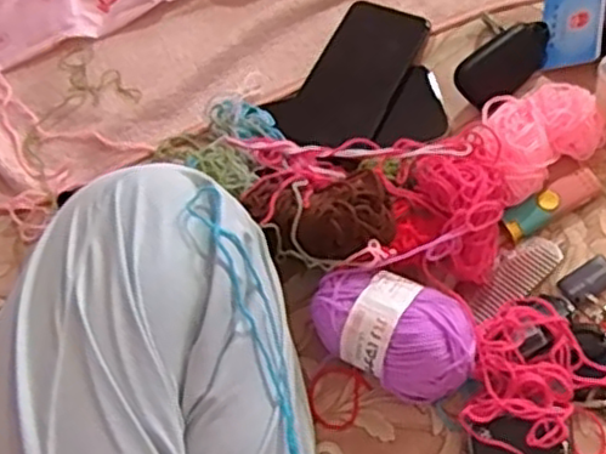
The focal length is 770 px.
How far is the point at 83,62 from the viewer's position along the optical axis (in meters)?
0.697

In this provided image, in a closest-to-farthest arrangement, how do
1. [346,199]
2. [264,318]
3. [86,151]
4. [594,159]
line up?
[264,318], [346,199], [594,159], [86,151]

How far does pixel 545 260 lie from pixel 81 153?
38.3cm

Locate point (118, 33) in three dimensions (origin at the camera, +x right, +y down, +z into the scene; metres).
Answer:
(-0.162, -0.173, 0.710)

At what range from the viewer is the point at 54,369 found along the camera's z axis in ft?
1.440

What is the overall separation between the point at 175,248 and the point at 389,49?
284 millimetres

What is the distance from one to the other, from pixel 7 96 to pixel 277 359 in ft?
1.229

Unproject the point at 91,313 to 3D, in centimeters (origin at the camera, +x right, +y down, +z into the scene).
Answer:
(-11.4, 4.7, 44.5)

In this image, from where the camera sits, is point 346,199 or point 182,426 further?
point 346,199

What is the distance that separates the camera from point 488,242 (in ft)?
1.737

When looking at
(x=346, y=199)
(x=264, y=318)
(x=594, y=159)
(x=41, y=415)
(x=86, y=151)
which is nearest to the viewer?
(x=41, y=415)

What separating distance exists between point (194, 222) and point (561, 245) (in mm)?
269

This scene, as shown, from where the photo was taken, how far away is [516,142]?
1.813ft

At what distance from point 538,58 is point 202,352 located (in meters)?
0.367

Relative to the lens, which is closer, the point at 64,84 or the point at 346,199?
the point at 346,199

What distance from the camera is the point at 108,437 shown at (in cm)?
43.2

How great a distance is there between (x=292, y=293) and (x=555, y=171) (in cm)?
22.1

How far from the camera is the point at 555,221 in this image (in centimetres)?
56.7

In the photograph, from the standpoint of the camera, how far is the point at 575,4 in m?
0.628

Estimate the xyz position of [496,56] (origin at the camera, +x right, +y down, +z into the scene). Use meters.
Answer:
(0.155, -0.138, 0.604)

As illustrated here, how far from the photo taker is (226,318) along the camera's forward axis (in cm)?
45.7

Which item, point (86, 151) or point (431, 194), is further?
point (86, 151)

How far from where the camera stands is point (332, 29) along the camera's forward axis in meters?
0.678
